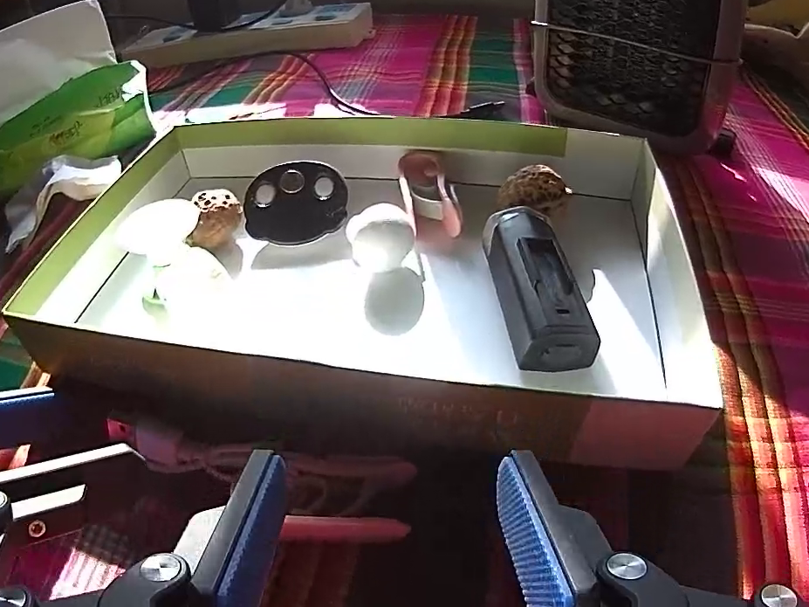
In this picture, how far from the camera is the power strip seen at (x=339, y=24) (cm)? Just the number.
41.1
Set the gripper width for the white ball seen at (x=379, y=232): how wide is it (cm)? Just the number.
2.5
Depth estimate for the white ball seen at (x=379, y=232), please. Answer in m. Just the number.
0.202
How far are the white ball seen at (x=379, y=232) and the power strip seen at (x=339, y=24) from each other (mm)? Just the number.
311
